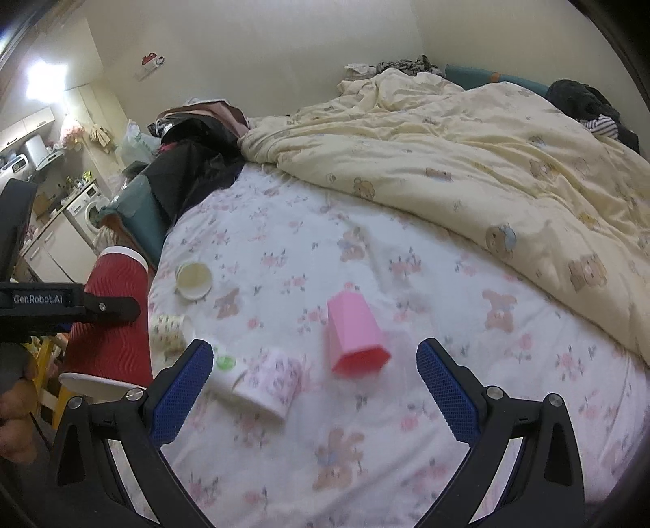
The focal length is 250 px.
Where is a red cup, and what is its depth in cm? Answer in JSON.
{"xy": [115, 350], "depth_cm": 13.2}
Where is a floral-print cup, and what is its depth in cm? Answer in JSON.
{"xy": [270, 384], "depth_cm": 24.0}
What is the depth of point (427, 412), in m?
0.217
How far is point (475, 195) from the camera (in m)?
0.324
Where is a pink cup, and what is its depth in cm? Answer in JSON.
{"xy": [354, 335], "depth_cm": 25.3}
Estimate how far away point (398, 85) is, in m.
0.799
